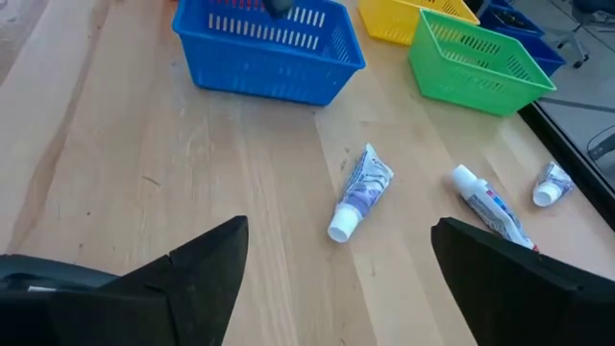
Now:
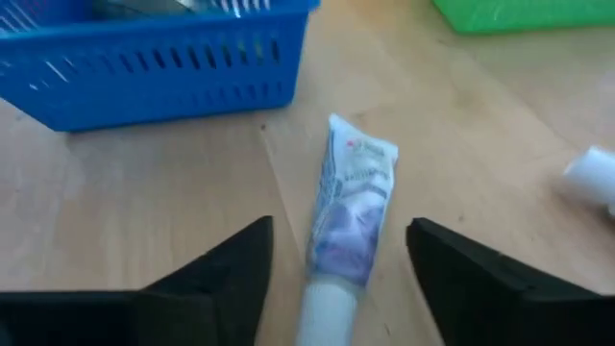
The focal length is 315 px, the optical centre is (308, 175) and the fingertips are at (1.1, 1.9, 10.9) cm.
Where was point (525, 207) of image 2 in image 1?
[430, 186]
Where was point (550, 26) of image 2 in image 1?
[466, 106]
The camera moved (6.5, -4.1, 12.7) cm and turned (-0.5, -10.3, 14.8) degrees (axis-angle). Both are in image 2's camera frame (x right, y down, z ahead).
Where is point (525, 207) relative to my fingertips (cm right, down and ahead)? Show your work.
Match in image 1: (430, 186)
Lens distortion: small
Without the rotation = (430, 186) rotated by (0.5, 10.3, -14.8) degrees = (498, 142)
Shift in y = 142 - 207 = -65 px
Pixels from centre = 142 - 175 = -33 px
Depth = (focal length × move down - pixels from centre × move ahead) / shift = (315 × (-4.1) - (-33) × 12.7) / (-65) = (-1291.5 - (-419.1)) / (-65) = -872.4 / (-65) = 13.4 cm
Right of the camera = (x - centre x) × depth / focal length = (525 - 308) × 13.4 / 315 = 9.2 cm
Down from the camera = (y - centre y) × depth / focal length = (207 - 175) × 13.4 / 315 = 1.4 cm
From the fingertips = (right, down, depth) - fingertips = (9.2, 1.4, 13.4) - (1.1, 1.9, 10.9) = (8.1, -0.5, 2.5) cm
If I closed now, would that point be between the fingertips? no
